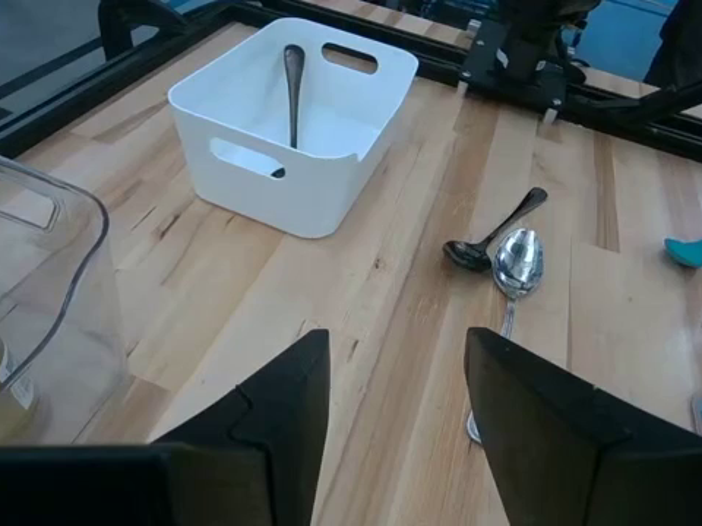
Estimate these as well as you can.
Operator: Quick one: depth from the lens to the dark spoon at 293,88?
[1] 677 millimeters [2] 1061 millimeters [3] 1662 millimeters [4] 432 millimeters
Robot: [4] 432 millimeters
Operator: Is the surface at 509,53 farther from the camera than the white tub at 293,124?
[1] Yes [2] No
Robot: [1] Yes
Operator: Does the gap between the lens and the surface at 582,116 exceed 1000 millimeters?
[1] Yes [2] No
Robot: [2] No
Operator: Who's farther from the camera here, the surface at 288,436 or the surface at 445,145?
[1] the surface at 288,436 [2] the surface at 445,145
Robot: [2] the surface at 445,145
